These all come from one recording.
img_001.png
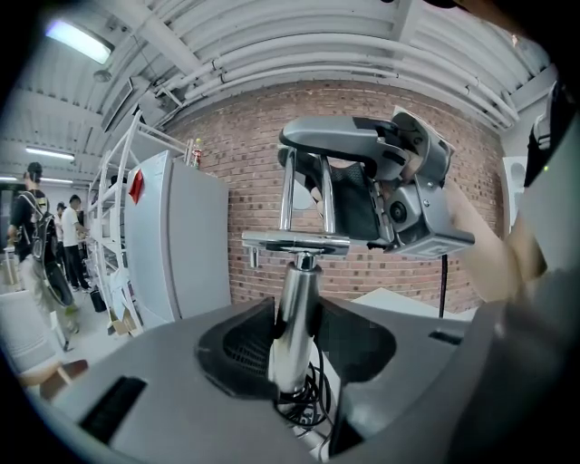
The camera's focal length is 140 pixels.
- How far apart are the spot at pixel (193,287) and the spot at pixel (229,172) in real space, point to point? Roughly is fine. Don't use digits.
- ninety-four centimetres
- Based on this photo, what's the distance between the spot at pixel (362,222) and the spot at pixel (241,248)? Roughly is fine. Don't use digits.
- one hundred ten centimetres
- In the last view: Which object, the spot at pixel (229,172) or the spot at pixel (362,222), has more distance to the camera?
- the spot at pixel (229,172)
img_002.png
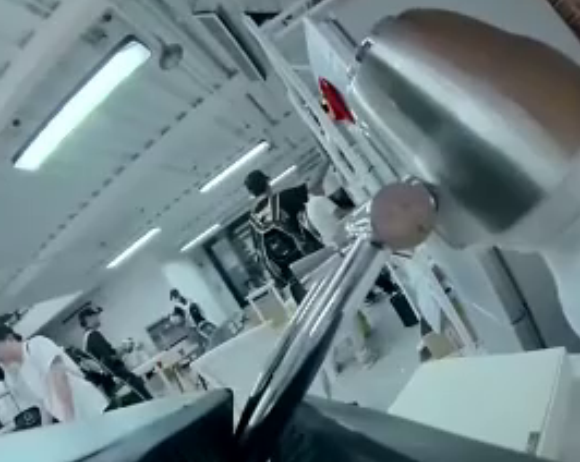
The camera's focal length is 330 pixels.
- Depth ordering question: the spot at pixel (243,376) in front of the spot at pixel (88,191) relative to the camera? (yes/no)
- yes
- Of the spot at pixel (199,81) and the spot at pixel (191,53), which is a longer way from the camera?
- the spot at pixel (199,81)
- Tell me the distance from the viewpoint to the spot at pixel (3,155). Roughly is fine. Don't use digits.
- two hundred seven centimetres
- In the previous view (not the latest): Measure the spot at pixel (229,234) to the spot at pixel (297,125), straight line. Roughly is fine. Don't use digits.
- one hundred fifteen centimetres
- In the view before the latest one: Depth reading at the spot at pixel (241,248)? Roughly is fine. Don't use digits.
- one hundred nine centimetres
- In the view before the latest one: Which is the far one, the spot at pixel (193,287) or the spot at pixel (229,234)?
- the spot at pixel (229,234)
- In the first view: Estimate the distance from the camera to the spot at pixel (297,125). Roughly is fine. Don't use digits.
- ten centimetres
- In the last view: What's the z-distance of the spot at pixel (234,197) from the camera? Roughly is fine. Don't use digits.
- four hundred three centimetres
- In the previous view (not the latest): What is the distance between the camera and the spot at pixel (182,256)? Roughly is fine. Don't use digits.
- sixty-one centimetres
